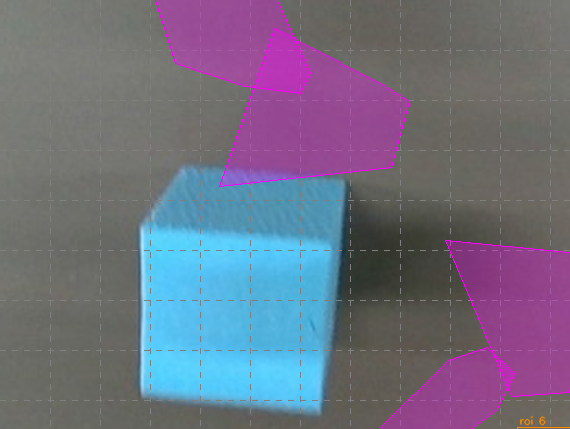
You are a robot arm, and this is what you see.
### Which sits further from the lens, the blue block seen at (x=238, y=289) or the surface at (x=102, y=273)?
the surface at (x=102, y=273)

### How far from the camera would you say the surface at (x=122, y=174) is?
333 mm

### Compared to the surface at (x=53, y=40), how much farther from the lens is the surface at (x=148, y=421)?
58 mm

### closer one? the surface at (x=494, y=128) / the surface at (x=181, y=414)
the surface at (x=494, y=128)

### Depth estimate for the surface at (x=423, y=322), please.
341 mm

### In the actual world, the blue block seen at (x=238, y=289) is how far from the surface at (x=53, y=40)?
117 mm

